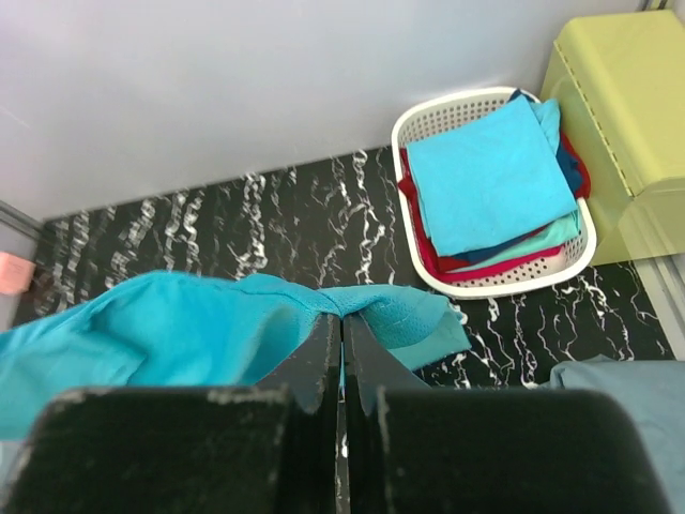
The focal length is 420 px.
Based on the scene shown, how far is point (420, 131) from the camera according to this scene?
0.714m

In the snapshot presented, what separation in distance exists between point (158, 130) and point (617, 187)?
0.695 meters

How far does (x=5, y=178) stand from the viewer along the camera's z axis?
0.794 metres

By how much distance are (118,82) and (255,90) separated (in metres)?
0.203

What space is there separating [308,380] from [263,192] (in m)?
0.761

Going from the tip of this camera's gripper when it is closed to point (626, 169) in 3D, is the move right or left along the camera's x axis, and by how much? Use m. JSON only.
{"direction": "right", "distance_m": 0.313}

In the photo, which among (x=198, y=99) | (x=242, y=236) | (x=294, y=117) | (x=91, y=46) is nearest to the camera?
(x=91, y=46)

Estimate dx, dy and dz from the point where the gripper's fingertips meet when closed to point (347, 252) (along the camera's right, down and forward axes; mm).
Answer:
(3, -35, 560)

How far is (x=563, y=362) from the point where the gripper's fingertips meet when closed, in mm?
469

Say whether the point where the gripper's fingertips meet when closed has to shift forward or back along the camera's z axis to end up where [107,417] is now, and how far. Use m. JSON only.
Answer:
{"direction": "back", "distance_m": 0.116}

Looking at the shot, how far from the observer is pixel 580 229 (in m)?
0.557

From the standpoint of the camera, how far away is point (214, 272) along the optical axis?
2.472ft

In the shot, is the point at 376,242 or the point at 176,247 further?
the point at 176,247

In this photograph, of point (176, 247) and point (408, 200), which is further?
point (176, 247)

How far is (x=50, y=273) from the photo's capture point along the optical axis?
0.846 meters

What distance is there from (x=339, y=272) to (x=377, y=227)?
0.102 meters

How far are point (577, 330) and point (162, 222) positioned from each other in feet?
2.483

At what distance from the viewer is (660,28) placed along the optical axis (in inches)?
21.00

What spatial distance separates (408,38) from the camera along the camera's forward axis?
1.969ft

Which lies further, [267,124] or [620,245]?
[267,124]

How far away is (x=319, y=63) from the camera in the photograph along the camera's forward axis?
627 millimetres

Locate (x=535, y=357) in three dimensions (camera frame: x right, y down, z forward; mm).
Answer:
(258, 130, 570)

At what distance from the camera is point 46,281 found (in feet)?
2.753

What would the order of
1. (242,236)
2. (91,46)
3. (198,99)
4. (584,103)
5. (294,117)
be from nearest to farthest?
1. (584,103)
2. (91,46)
3. (198,99)
4. (294,117)
5. (242,236)

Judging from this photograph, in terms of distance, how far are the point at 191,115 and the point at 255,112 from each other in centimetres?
10.6

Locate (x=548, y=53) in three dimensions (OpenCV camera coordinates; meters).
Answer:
(0.310, -0.320, 0.637)

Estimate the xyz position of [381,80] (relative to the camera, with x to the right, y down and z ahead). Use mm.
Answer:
(55, -287, 663)
